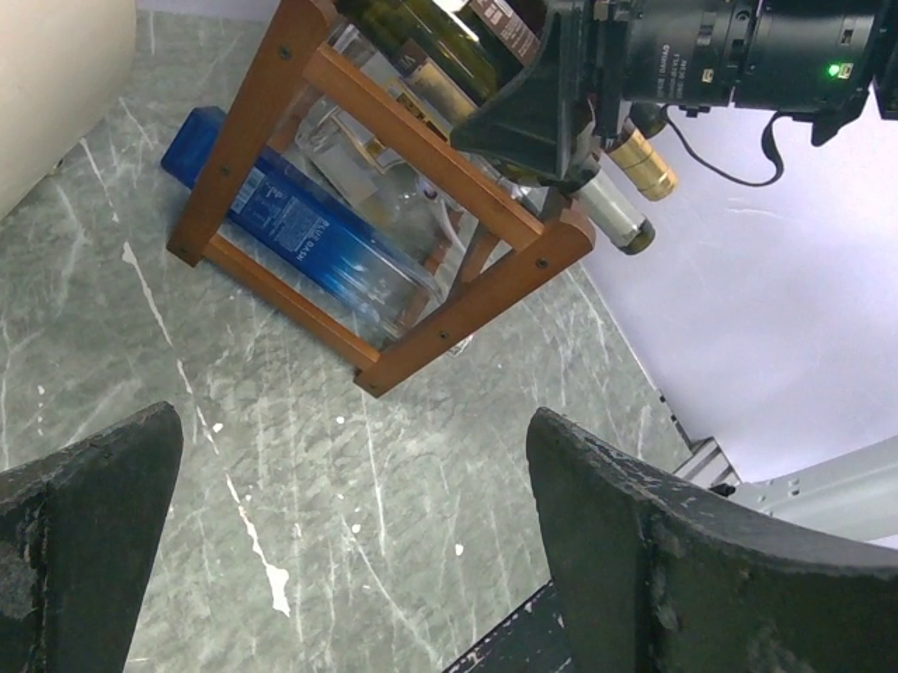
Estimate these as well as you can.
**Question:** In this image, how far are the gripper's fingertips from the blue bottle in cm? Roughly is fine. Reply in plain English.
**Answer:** Measured at the fingertips, my distance to the blue bottle is 38 centimetres.

